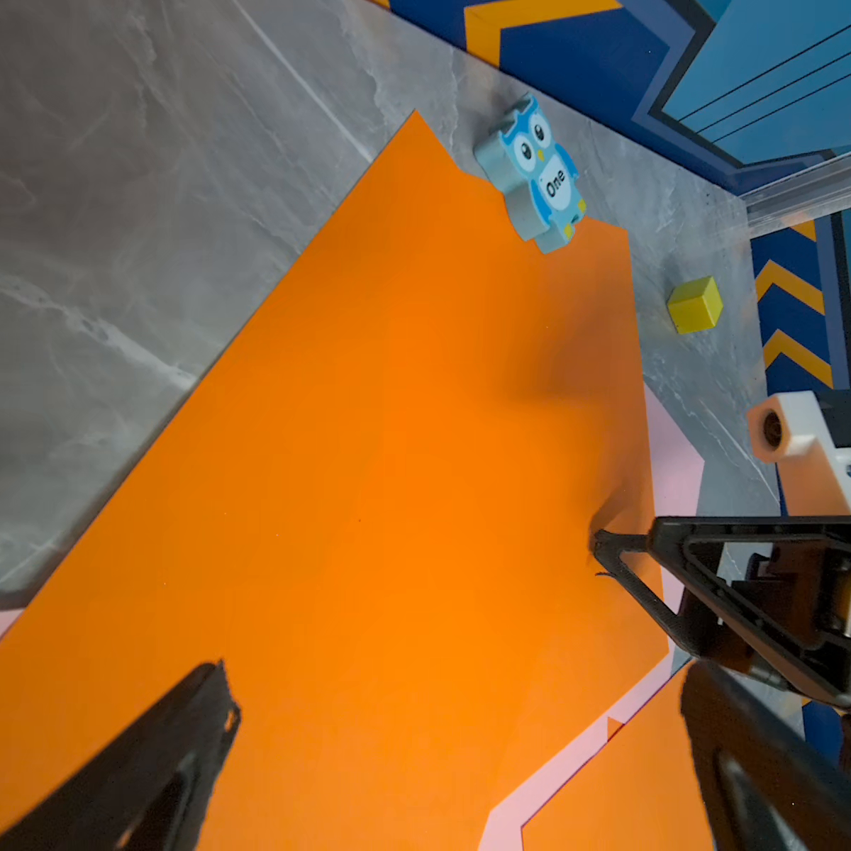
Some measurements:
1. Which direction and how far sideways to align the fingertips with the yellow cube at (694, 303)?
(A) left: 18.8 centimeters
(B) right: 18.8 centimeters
(B)
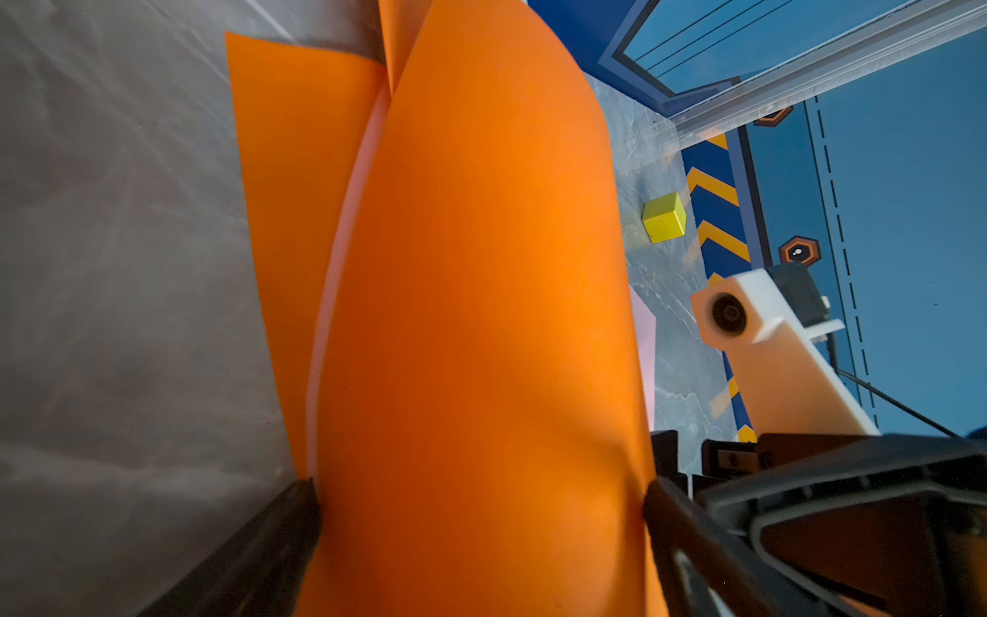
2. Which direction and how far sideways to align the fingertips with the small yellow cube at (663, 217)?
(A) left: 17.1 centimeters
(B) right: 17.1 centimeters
(B)
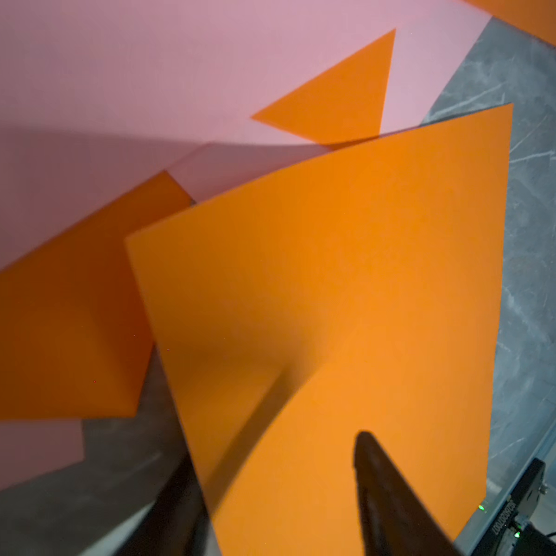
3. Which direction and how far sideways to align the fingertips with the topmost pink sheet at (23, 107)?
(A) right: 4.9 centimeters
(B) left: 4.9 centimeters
(B)
